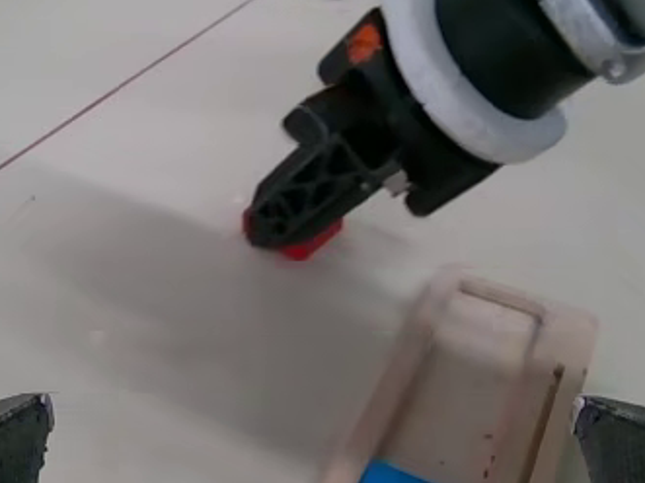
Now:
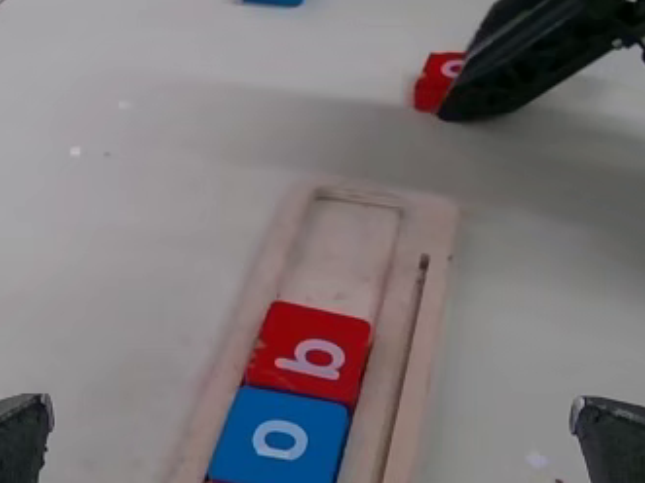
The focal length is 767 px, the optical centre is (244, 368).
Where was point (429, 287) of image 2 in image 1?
[561, 397]
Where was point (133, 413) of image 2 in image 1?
[266, 468]
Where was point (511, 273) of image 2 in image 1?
[643, 398]
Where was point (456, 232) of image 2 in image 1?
[592, 348]
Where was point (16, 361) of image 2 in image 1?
[161, 396]
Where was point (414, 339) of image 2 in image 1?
[542, 446]
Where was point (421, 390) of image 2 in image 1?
out of view
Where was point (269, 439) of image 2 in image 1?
out of view
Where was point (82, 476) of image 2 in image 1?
out of view
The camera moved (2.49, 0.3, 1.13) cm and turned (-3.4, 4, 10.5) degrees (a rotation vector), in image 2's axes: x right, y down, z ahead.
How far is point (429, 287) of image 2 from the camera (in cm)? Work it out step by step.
Match in image 1: (561, 397)
Lens distortion: small
Without the rotation = (561, 397) rotated by (3.4, -4, -10.5) degrees = (497, 300)
Shift in x = 497 − 429 = 68 px
Pixels from centre = 497 − 244 = 253 px
Depth = (focal length × move right − pixels from centre × move ahead) ÷ shift = (767 × 2.49 − 253 × 1.13) ÷ 68 = (1909.83 − 285.89) ÷ 68 = 1623.94 ÷ 68 = 23.9 cm
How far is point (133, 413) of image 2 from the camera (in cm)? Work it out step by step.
Match in image 1: (266, 468)
Lens distortion: small
Without the rotation = (266, 468) rotated by (3.4, -4, -10.5) degrees = (226, 421)
Shift in x = 226 − 133 = 93 px
Pixels from centre = 226 − 244 = -18 px
Depth = (focal length × move right − pixels from centre × move ahead) ÷ shift = (767 × 2.49 − (-18) × 1.13) ÷ 93 = (1909.83 − (-20.34)) ÷ 93 = 1930.17 ÷ 93 = 20.8 cm
